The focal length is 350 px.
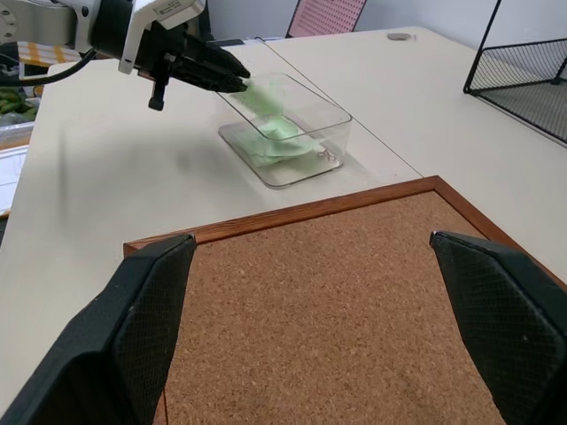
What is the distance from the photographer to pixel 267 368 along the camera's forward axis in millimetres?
198

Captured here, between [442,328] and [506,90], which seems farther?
[506,90]

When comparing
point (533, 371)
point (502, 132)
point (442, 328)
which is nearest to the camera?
point (533, 371)

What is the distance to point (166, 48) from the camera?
298 millimetres

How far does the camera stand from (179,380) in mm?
191

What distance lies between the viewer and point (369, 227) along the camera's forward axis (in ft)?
0.944

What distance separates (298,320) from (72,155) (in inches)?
12.27

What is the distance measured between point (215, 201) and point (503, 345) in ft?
0.896

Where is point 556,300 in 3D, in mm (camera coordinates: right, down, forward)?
(50, 16, 61)

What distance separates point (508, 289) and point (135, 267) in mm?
75

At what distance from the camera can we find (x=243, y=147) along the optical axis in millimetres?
382

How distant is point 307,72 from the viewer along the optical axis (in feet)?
1.934

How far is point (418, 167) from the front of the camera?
1.240 ft

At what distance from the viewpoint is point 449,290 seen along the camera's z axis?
3.68 inches

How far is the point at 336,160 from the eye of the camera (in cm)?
37.4

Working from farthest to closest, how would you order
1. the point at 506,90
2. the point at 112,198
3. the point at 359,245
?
the point at 506,90 > the point at 112,198 > the point at 359,245

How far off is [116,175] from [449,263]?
1.097 feet

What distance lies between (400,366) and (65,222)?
0.936 ft

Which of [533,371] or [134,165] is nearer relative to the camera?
[533,371]

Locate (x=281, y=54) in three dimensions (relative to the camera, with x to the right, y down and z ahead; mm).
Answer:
(5, -299, 656)

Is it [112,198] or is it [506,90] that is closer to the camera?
[112,198]

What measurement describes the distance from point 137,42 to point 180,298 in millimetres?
266

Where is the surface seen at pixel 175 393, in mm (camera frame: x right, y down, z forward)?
(-55, 98, 186)
